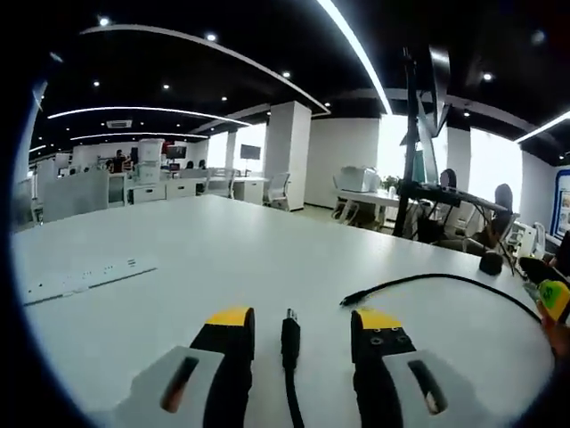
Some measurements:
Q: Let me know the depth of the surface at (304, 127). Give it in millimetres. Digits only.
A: 4022
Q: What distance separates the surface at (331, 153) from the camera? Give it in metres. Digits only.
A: 4.902
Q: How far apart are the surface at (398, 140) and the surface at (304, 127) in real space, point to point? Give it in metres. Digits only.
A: 2.298
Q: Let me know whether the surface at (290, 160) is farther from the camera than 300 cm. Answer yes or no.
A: Yes
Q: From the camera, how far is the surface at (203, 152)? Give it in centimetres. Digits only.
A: 600.4
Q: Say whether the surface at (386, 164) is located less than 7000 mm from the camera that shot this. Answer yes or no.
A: Yes
